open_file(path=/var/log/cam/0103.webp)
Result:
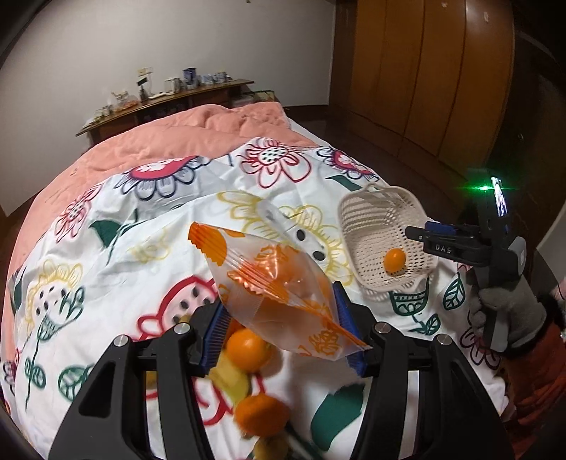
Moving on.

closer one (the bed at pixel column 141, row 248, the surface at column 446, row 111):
the bed at pixel column 141, row 248
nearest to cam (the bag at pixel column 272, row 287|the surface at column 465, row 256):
the bag at pixel column 272, row 287
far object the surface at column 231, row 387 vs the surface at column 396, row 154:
the surface at column 396, row 154
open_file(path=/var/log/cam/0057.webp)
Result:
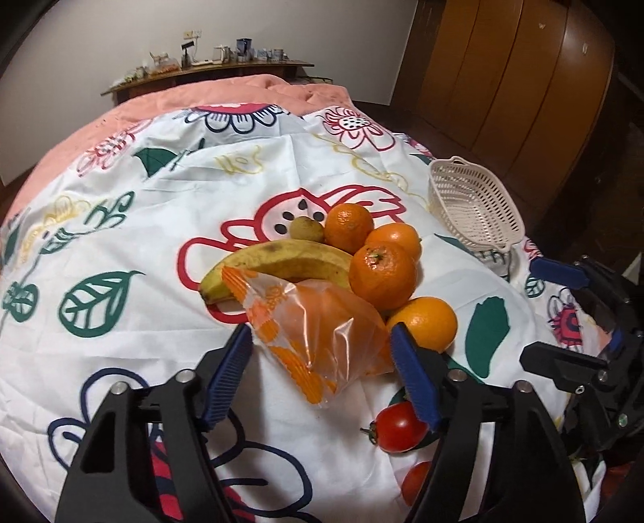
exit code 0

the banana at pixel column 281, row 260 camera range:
0.149 metres
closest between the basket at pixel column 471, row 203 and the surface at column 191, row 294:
the surface at column 191, row 294
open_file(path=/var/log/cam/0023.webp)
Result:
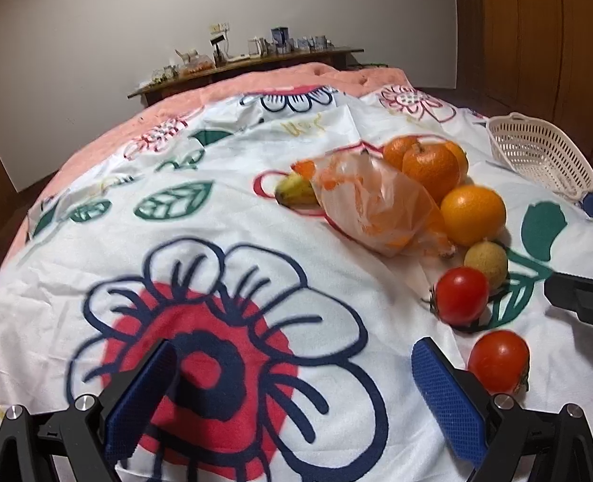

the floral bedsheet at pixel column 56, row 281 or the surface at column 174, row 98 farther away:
the surface at column 174, row 98
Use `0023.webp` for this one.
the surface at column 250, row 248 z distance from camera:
0.154 metres
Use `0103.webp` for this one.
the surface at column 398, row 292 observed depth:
0.312 metres
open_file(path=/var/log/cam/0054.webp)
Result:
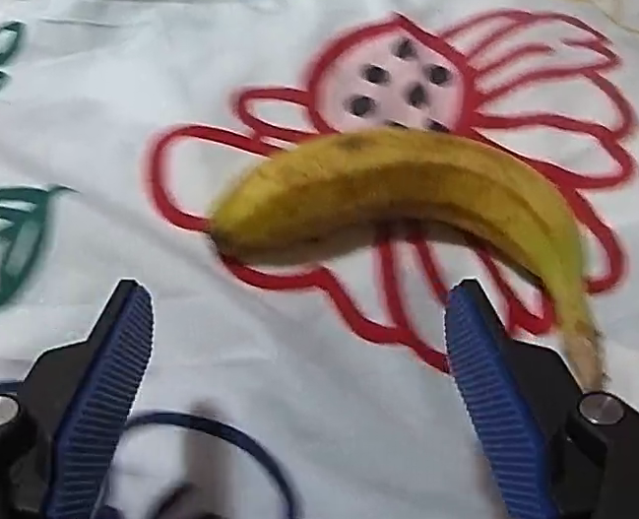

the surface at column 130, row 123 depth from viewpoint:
0.210 metres
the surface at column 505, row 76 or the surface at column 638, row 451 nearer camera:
the surface at column 638, row 451
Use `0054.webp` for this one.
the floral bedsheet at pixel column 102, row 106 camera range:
0.216 metres
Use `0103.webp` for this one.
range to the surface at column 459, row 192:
1.245 metres
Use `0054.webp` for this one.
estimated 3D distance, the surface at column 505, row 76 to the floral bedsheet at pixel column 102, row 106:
0.164 metres
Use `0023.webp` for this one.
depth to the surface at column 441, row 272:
0.152 metres
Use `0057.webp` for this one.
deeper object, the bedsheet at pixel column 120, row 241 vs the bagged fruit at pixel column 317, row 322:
the bedsheet
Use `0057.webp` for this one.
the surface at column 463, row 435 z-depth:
0.045 metres
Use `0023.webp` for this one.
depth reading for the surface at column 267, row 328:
0.121 metres
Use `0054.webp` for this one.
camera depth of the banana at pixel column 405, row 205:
0.190 metres
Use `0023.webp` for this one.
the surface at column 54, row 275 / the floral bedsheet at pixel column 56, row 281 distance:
0.006 metres
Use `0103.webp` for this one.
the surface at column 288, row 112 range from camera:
2.863 metres
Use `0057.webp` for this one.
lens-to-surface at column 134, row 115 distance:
0.609 metres
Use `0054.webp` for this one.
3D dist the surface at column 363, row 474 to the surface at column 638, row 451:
0.081 metres
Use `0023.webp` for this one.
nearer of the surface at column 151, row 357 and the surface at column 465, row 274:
the surface at column 151, row 357
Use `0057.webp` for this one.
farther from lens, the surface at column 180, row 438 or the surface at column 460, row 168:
the surface at column 460, row 168
